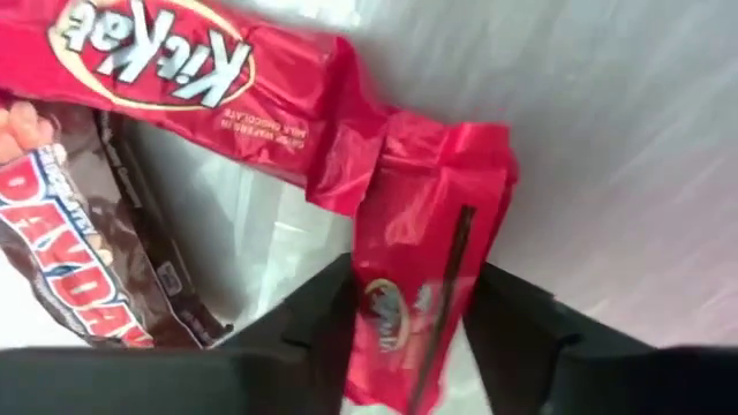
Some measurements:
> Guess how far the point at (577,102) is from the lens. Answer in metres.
0.083 metres
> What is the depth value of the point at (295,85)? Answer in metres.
0.069 metres
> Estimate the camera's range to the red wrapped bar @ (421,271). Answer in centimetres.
7.9 centimetres
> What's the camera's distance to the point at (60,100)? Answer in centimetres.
7.6 centimetres
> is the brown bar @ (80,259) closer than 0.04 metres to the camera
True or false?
false
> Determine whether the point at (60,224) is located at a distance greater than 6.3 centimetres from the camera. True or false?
true
